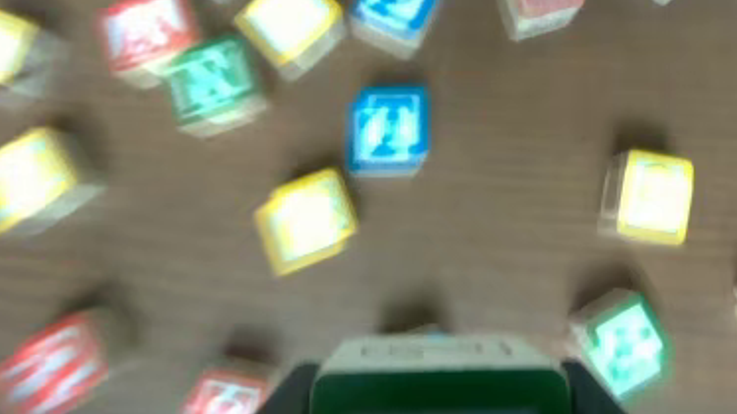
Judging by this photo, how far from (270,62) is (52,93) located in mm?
107

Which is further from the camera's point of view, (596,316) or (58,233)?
(58,233)

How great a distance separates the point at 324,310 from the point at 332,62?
119mm

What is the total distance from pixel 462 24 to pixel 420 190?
84 millimetres

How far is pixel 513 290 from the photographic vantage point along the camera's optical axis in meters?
0.303

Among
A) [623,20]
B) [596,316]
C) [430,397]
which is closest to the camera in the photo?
[430,397]

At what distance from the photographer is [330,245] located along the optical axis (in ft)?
0.923

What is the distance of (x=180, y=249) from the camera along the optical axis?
31.5cm

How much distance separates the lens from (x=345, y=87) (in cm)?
31.2

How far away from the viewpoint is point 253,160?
31.4 centimetres

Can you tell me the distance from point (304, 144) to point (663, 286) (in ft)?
0.610

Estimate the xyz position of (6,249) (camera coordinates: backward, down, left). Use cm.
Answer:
(-32.0, 2.0, 17.0)

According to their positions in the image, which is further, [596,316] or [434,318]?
[434,318]

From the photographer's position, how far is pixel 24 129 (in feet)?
1.058

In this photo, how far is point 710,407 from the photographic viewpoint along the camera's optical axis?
0.965ft

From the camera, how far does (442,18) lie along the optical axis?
1.018 ft

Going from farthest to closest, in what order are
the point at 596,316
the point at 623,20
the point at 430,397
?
the point at 623,20, the point at 596,316, the point at 430,397

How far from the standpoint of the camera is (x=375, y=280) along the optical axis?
1.009ft

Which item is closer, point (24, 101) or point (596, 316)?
point (596, 316)

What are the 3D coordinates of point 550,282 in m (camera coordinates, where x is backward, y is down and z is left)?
(-0.302, 0.036, -0.087)

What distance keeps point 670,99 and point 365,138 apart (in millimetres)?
153

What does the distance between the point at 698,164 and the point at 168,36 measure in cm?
25.6

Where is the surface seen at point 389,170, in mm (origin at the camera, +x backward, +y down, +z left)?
(-309, -18, -11)
